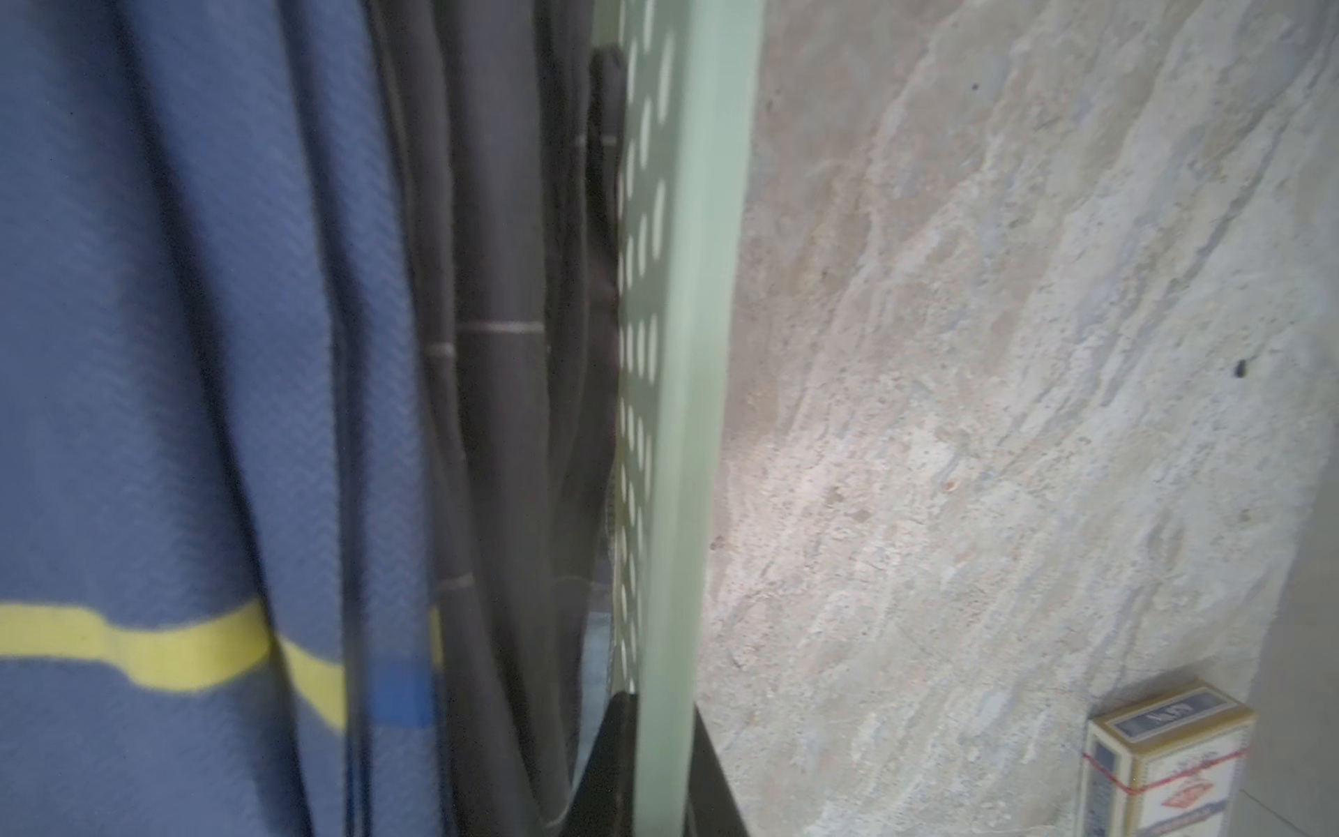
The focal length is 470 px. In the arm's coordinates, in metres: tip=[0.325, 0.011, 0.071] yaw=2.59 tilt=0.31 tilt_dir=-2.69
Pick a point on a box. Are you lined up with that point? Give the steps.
Box: at (1166, 768)
Spot straight below the gripper: (627, 556)
Gap right in the image ≈ 0.230 m
Gap up in the image ≈ -0.103 m
Image right, in the arm's axes = (cos(yaw), sin(yaw)) = (cos(2.59), sin(2.59)) = (-0.852, 0.524)
Image up, in the arm's axes = (-sin(yaw), cos(yaw)) = (-0.524, -0.852)
Move = gap right · image right + gap up · image up = 0.230 · (-0.852, 0.524) + (-0.103) · (-0.524, -0.852) = (-0.142, 0.208) m
Goal = tip + move = (0.325, 0.011) + (-0.142, 0.208) = (0.183, 0.219) m
Length of the move = √((-0.142)² + 0.208²) = 0.252 m
Lined up (within 0.02 m)? 0.252 ≥ 0.02, so no
